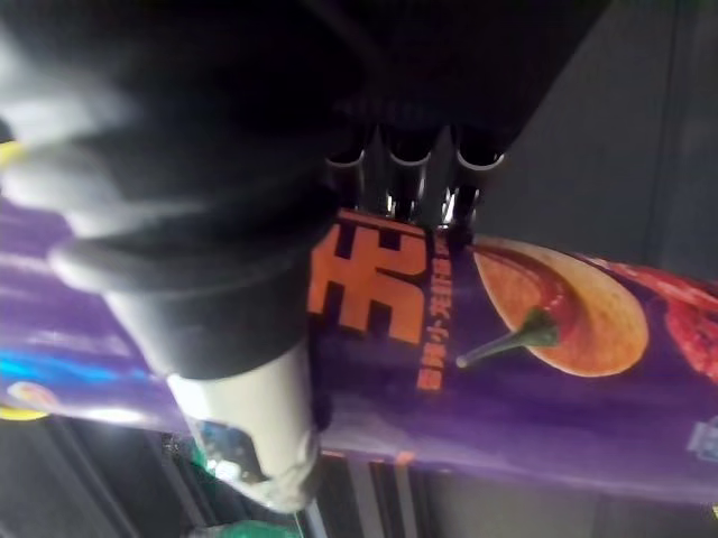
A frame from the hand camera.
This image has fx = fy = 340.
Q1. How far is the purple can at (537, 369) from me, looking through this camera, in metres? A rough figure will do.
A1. 0.08 m

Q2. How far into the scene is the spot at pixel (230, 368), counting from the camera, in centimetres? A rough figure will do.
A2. 6 cm

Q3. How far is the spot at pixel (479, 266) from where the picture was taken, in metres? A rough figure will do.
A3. 0.09 m

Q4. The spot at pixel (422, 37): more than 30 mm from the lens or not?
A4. Yes

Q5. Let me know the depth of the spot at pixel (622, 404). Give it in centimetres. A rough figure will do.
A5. 8 cm

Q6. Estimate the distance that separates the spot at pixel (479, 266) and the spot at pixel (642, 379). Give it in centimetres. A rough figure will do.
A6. 5 cm

